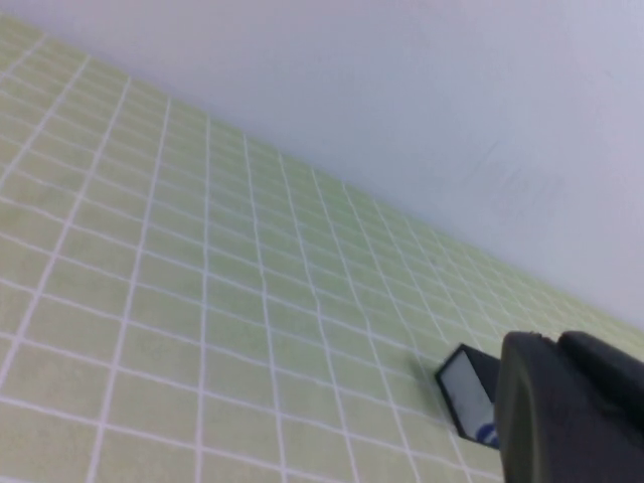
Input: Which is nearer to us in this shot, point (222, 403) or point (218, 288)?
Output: point (222, 403)
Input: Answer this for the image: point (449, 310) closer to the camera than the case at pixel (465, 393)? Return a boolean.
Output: false
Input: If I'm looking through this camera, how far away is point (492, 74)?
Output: 759 mm
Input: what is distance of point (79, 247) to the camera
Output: 396 mm
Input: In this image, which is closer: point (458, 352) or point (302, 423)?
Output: point (302, 423)
